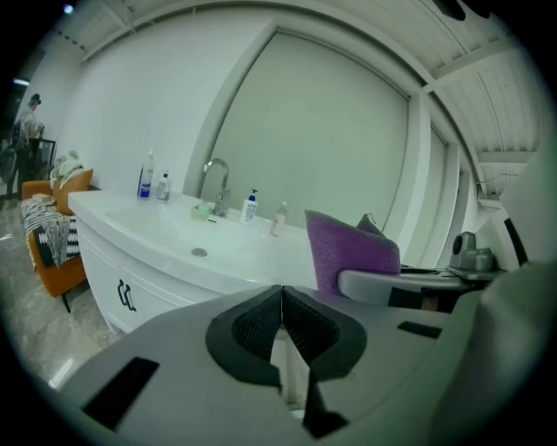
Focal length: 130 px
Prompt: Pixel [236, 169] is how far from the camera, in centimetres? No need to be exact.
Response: Approximately 79 cm.

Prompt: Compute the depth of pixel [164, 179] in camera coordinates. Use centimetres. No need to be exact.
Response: Approximately 52 cm.

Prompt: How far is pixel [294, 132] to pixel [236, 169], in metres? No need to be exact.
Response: Approximately 0.46 m.

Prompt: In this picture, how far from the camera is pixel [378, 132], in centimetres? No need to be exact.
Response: Approximately 83 cm.

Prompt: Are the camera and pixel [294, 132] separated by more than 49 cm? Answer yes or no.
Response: Yes.

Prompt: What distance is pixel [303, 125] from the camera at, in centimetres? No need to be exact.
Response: Approximately 77 cm.

